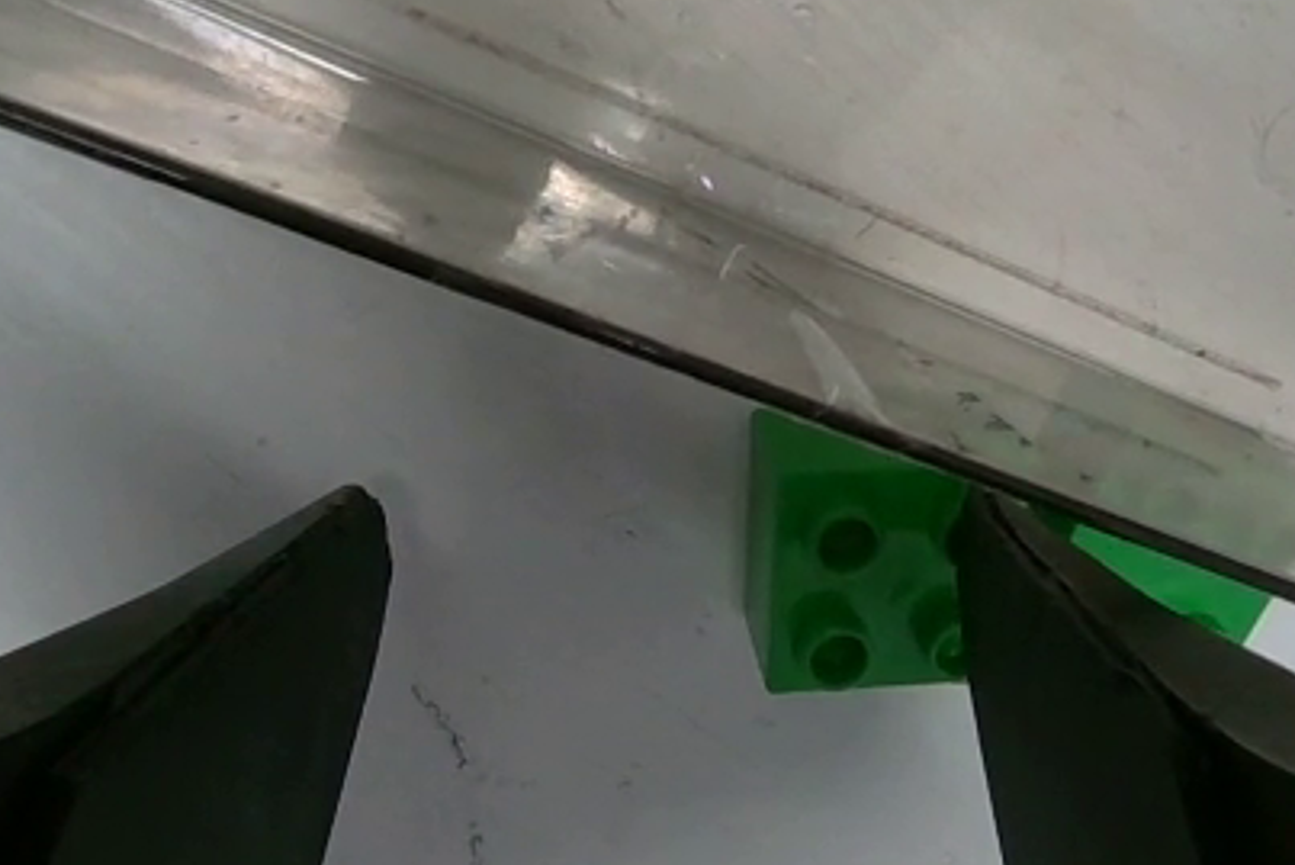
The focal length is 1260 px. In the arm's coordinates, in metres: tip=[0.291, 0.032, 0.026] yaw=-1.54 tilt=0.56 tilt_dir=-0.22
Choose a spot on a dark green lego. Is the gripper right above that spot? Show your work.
Dark green lego: pixel (853, 577)
Going straight down, the gripper lands at: (653, 459)
Offset right in the image: about 0.022 m
Offset up in the image: about -0.008 m
Image right, in the arm's axes = (cos(yaw), sin(yaw)) = (cos(-1.54), sin(-1.54)) = (0.031, -1.000)
Image up, in the arm's axes = (-sin(yaw), cos(yaw)) = (1.000, 0.031)
Move = offset right * image right + offset up * image up = 0.022 * (0.031, -1.000) + (-0.008) * (1.000, 0.031) = (-0.007, -0.022) m
New position = tip + move = (0.291, 0.032) + (-0.007, -0.022) = (0.284, 0.010) m
Length of the move = sqrt((-0.007)^2 + (-0.022)^2) = 0.023 m
Lined up (within 0.02 m)? 0.023 >= 0.02, so no
